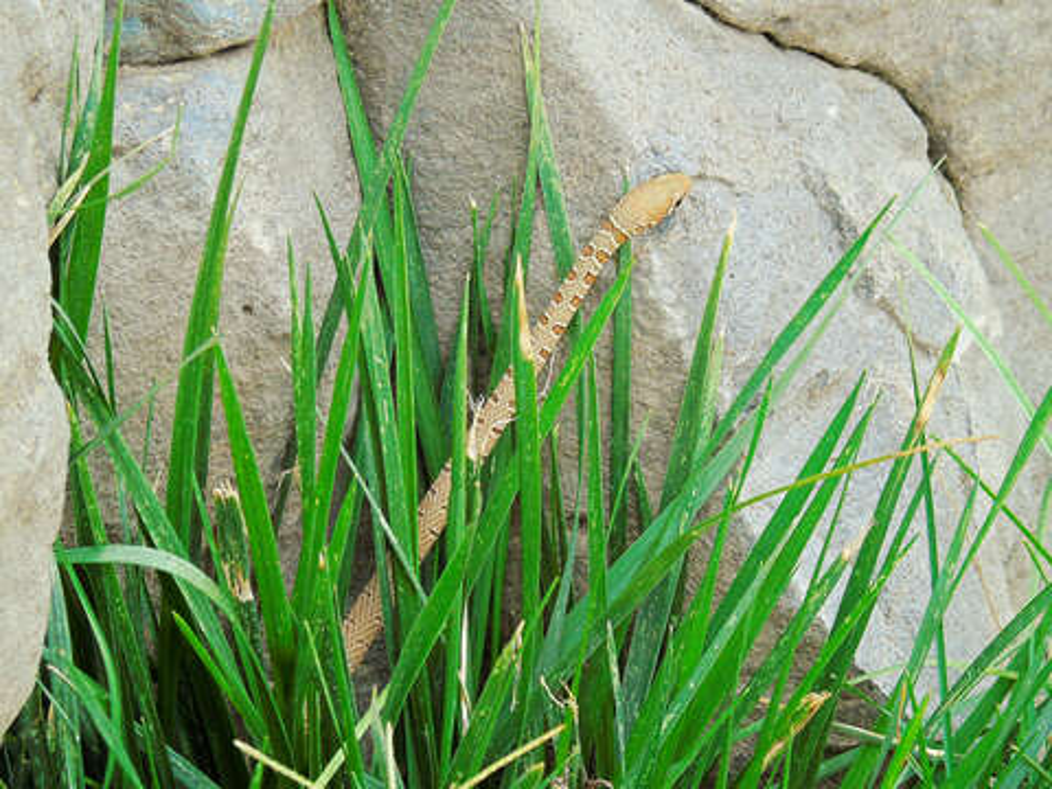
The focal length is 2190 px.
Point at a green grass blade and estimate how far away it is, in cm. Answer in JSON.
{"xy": [673, 485], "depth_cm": 80.1}
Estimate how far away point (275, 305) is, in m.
0.825
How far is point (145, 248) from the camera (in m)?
0.802
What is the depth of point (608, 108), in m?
0.855
